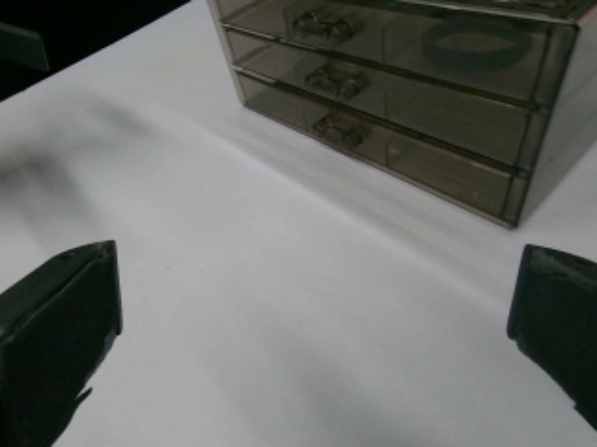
distance camera pixel 357,110
In cm, please. Use a full sentence. The camera is separated from pixel 357,110 by 24.4 cm.
distance camera pixel 540,241
In cm, please. Use a full sentence. The camera is separated from pixel 540,241 by 20.6 cm.
distance camera pixel 517,412
In cm, please. Use a full sentence. The camera is separated from pixel 517,412 by 15.8 cm.
distance camera pixel 135,298
In cm, please. Use a full sentence. The camera is separated from pixel 135,298 by 23.3 cm.
distance camera pixel 140,60
In cm, please. Use a full sentence. The camera is separated from pixel 140,60 by 46.7 cm.
distance camera pixel 485,127
In cm, please. Use a full sentence. The camera is separated from pixel 485,127 by 18.8 cm.
What depth does the camera see pixel 230,136 at, in cm? Use a full sentence. From the viewpoint of this photo, pixel 230,136 is 32.3 cm away.
what's the real distance pixel 485,127 to pixel 230,136
In cm, please. Use a full sentence. Pixel 485,127 and pixel 230,136 are 19.6 cm apart.
